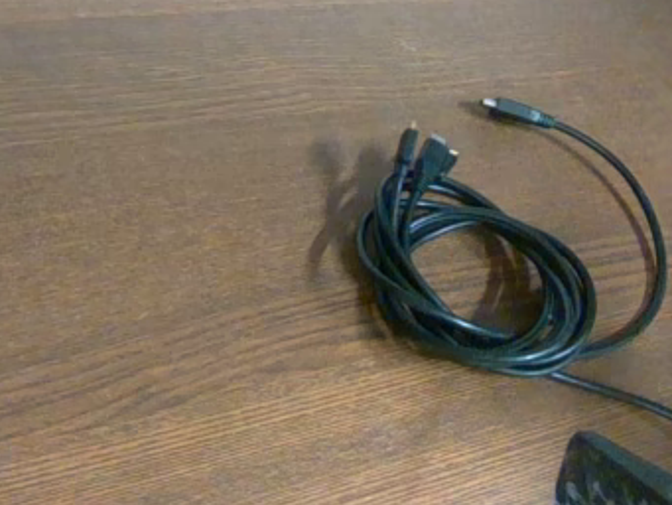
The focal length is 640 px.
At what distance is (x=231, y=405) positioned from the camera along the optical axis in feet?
0.995

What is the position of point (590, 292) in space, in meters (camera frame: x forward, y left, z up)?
(0.370, -0.138, -0.022)

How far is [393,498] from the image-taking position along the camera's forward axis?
0.995 feet

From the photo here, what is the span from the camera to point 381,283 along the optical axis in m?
0.333

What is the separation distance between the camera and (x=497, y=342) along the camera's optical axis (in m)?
0.341

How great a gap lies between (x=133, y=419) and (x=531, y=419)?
20.3 cm

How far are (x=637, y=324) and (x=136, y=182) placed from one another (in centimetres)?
30.5

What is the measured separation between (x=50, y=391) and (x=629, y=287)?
13.50 inches

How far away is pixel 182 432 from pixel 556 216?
280 mm

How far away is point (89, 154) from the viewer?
356 mm

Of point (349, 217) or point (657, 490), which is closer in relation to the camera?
point (657, 490)

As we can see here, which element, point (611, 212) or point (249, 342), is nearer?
point (249, 342)

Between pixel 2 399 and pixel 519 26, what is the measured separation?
0.482 m

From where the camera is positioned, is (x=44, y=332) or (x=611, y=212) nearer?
(x=44, y=332)

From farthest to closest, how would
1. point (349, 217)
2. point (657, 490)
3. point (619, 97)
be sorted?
point (619, 97), point (349, 217), point (657, 490)

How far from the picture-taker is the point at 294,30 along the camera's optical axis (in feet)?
1.533

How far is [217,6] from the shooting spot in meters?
0.458

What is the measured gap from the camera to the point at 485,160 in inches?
17.58

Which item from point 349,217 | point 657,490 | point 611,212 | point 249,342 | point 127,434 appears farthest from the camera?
point 611,212

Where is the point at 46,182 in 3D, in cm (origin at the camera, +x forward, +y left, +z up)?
(33.7, 16.0, 3.9)

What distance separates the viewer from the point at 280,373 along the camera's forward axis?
319 millimetres

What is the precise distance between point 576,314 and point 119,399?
0.242m

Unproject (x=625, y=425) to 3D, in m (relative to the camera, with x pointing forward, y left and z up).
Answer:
(0.362, -0.153, -0.092)
